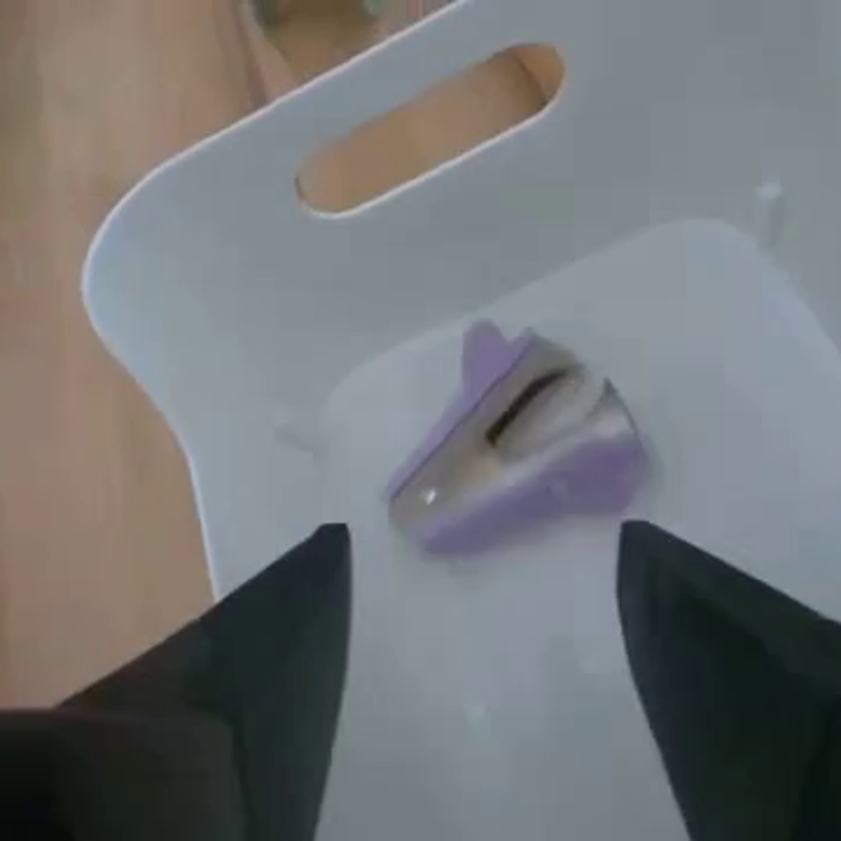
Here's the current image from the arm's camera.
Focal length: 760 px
Input: What is the lateral distance, with direction, from the gripper tips to the purple staple remover seen at column 512, row 445? Tell me briefly.
Output: I'd say 0.4 inches right.
Input: How far must the jaws travel forward to reach the level of the purple staple remover seen at column 512, row 445? Tell me briefly.
Output: That'd be 2.3 inches.
